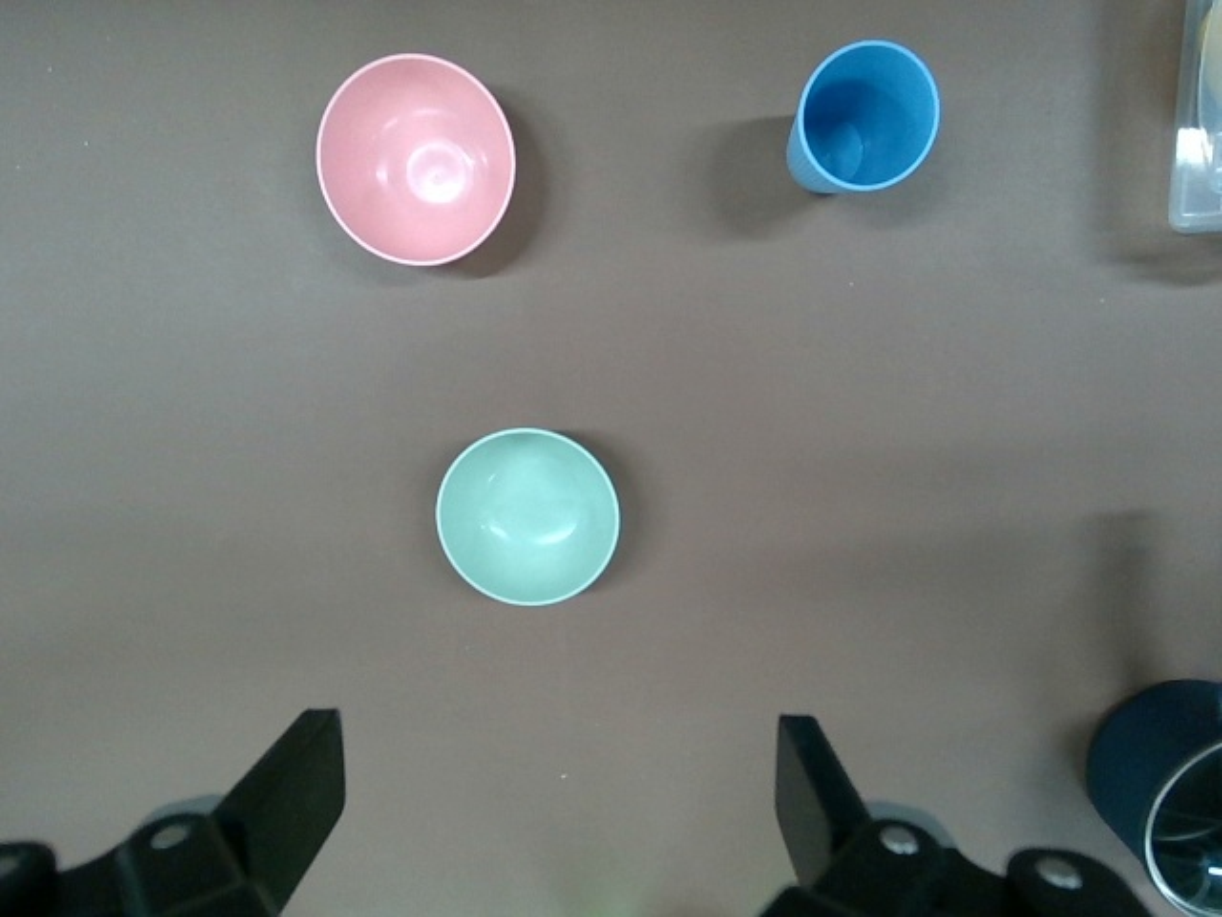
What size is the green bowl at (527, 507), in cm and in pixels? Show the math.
True size ≈ 13.8 cm
Edges: (438, 516), (619, 516)
Size in the image = 619 − 438 = 181 px
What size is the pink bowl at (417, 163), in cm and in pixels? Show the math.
True size ≈ 13.6 cm
Edges: (416, 54), (416, 264)
Size in the image = 264 − 54 = 210 px
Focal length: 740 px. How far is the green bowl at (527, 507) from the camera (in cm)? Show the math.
Distance = focal length × true size ÷ size in the image = 740 × 13.8 ÷ 181 = 56.4 cm
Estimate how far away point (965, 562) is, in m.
0.599
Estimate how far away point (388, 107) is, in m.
0.511
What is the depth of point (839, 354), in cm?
56.7
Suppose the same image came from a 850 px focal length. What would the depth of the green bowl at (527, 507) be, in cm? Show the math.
Distance = focal length × true size ÷ size in the image = 850 × 13.8 ÷ 181 = 64.8 cm
